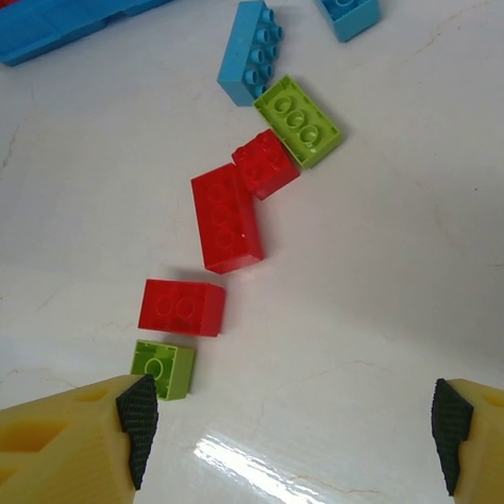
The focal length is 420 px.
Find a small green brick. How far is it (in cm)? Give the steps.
Pixel: (308, 134)
Edge pixels: (279, 137), (316, 106)
Apparent size = sqrt((316 - 279)**2 + (137 - 106)**2) = 48 px
Physical size ~ 3.1 cm
Depth = focal length * physical size / apparent size = 420 * 3.1 / 48 = 27.1 cm
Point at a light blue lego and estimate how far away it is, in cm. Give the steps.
Pixel: (252, 51)
Edge pixels: (226, 46), (274, 60)
Apparent size = sqrt((274 - 226)**2 + (60 - 46)**2) = 50 px
Physical size ~ 3.6 cm
Depth = focal length * physical size / apparent size = 420 * 3.6 / 50 = 30.2 cm
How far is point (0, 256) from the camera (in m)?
0.36
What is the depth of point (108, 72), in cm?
36.8
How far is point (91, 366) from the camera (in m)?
0.29
